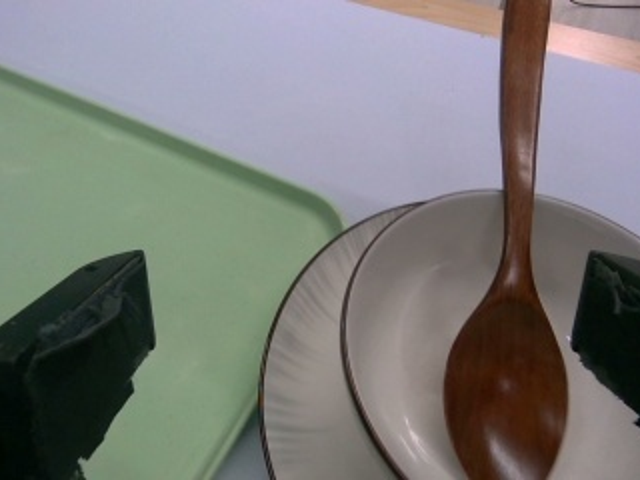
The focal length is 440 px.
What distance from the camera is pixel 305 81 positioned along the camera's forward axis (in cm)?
32.5

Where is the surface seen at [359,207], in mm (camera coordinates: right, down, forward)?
(23, -19, 251)

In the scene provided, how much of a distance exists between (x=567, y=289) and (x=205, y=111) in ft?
0.813

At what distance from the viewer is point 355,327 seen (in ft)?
0.429

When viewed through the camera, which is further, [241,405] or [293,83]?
[293,83]

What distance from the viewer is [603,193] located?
0.847 feet

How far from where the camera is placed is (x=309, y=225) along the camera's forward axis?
0.238 metres

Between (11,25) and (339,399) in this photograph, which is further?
(11,25)

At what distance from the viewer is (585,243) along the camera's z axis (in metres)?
0.154

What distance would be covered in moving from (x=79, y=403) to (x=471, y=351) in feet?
0.406

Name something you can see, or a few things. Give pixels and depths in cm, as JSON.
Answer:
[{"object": "saucer", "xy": [301, 399], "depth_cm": 17.0}]

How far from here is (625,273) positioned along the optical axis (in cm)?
7.7

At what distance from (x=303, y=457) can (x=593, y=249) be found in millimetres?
128

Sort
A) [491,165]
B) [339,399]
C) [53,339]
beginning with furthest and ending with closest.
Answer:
[491,165], [339,399], [53,339]

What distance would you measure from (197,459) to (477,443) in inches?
4.12

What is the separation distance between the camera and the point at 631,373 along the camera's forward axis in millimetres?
76

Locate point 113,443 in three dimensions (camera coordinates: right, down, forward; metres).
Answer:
(-0.082, 0.081, 0.173)

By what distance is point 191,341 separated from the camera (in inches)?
7.82
